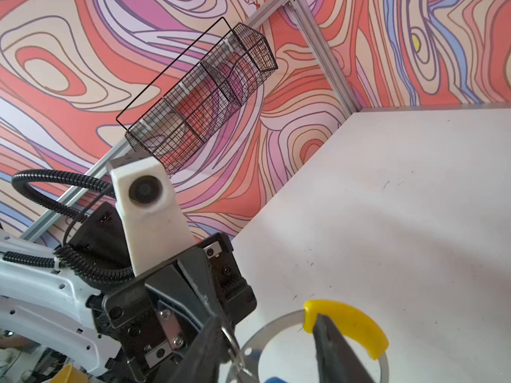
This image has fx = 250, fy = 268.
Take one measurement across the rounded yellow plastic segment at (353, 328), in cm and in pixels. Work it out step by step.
Physical size ≈ 4.7 cm
Edges: (304, 308), (388, 343)
Size in pixels = √((388 − 304)² + (343 − 308)²) = 91 px
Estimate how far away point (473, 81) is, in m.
0.477
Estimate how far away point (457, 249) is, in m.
0.322
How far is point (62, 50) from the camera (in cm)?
55.3
